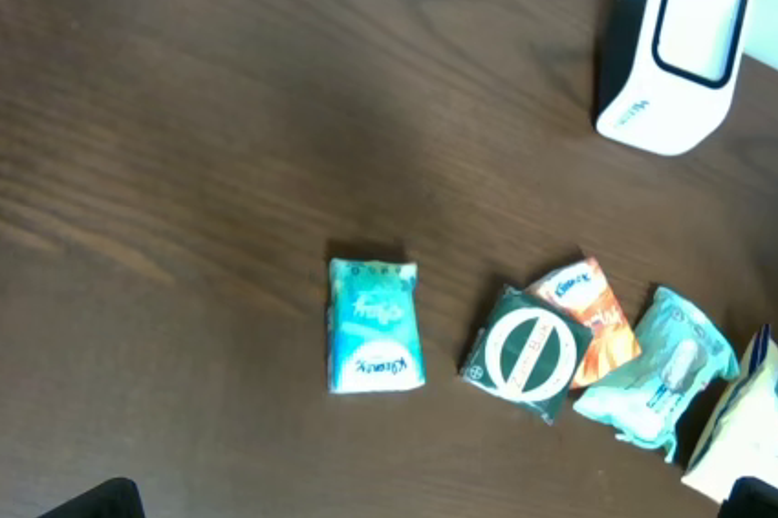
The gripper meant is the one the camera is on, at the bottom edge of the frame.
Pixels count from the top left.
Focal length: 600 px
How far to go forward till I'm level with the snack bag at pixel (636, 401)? approximately 242 millimetres
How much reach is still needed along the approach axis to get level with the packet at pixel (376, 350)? approximately 214 millimetres
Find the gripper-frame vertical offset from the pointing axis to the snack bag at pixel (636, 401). down 151 millimetres
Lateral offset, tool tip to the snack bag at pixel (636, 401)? right 133 millimetres
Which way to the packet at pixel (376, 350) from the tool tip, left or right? left
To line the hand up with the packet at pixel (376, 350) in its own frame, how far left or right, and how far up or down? left 29 millimetres, then down 96 millimetres
